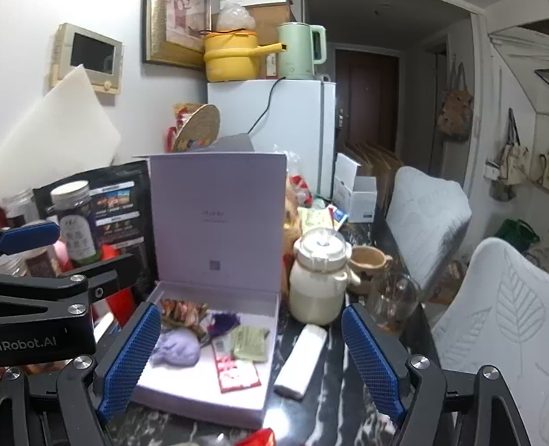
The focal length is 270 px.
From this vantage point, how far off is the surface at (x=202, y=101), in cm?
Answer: 112.2
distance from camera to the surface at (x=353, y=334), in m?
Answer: 0.107
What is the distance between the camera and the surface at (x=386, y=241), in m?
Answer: 0.760
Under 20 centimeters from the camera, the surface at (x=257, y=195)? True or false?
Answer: false
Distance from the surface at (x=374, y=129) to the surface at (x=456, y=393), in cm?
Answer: 399.7
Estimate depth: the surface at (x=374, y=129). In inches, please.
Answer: 139.8
